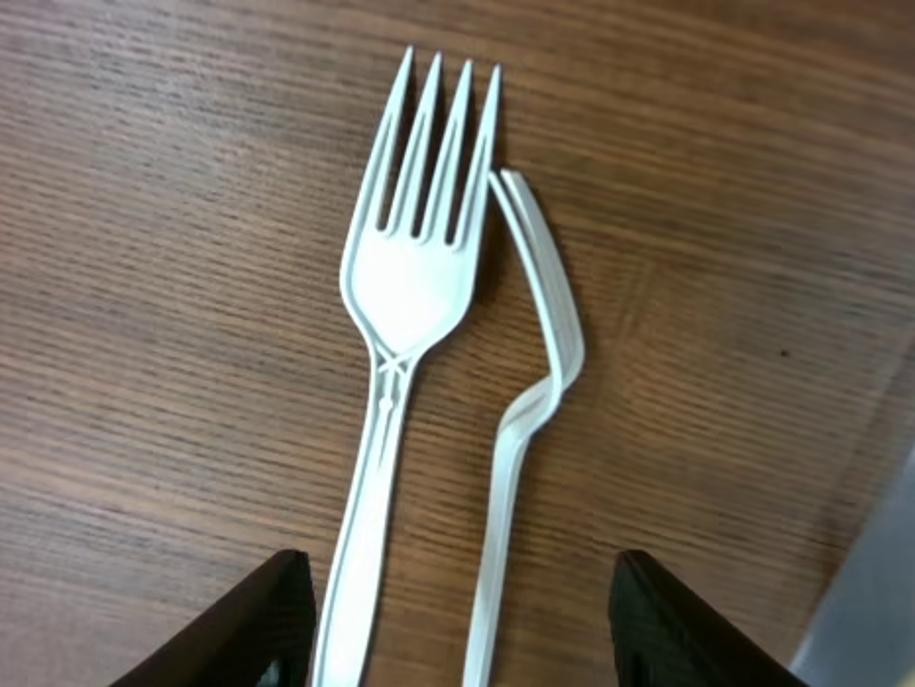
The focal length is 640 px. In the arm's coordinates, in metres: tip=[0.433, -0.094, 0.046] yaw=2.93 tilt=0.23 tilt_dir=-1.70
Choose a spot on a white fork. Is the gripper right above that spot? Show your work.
White fork: pixel (409, 267)
Spot straight below the gripper: (469, 442)
Gap right in the image ≈ -0.013 m
Gap up in the image ≈ 0.041 m
Image right, in the arm's axes = (cos(yaw), sin(yaw)) = (cos(2.93), sin(2.93)) = (-0.978, 0.210)
Image up, in the arm's axes = (-sin(yaw), cos(yaw)) = (-0.210, -0.978)
Move = gap right · image right + gap up · image up = -0.013 · (-0.978, 0.210) + 0.041 · (-0.210, -0.978) = (0.004, -0.043) m
Target = tip + move = (0.433, -0.094) + (0.004, -0.043) = (0.437, -0.137) m
Length of the move = √(0.004² + (-0.043)²) = 0.043 m
Lined up (within 0.02 m)? 0.043 ≥ 0.02, so no
